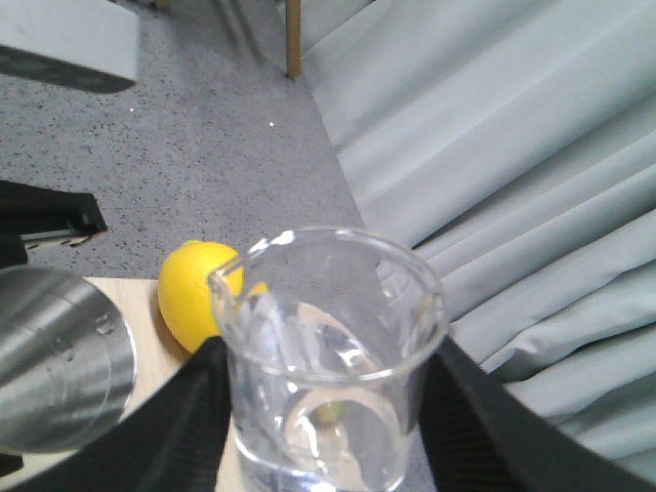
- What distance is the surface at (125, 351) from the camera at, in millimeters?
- It's about 141 millimeters away.
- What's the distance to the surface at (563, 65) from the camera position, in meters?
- Roughly 0.570 meters.
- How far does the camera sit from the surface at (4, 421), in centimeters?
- Roughly 12.5 centimeters.
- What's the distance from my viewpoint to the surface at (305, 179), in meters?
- Its depth is about 0.638 meters.
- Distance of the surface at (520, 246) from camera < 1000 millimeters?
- Yes
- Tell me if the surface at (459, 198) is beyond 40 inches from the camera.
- No
